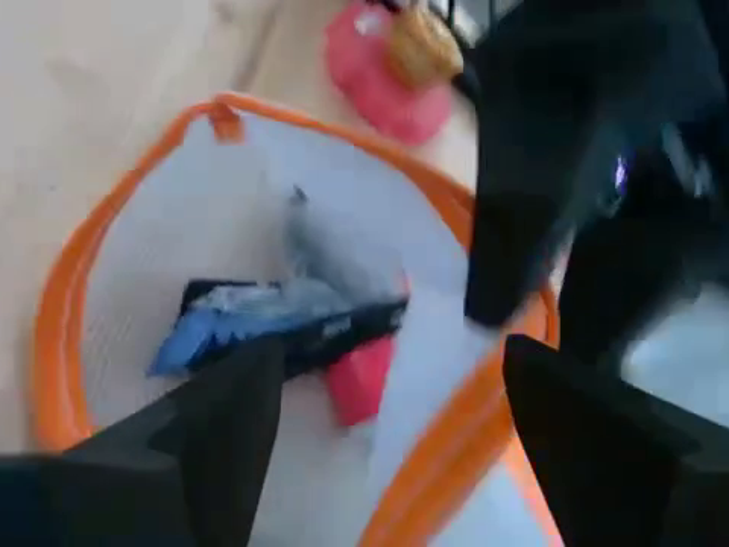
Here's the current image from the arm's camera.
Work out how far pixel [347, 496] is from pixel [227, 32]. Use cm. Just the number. 27.4
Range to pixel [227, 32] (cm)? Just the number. 29.8
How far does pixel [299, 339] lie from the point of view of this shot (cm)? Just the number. 21.1
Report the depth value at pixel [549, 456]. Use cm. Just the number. 8.5
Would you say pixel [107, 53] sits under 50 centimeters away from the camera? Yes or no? Yes.
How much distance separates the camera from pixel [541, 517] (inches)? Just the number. 12.6
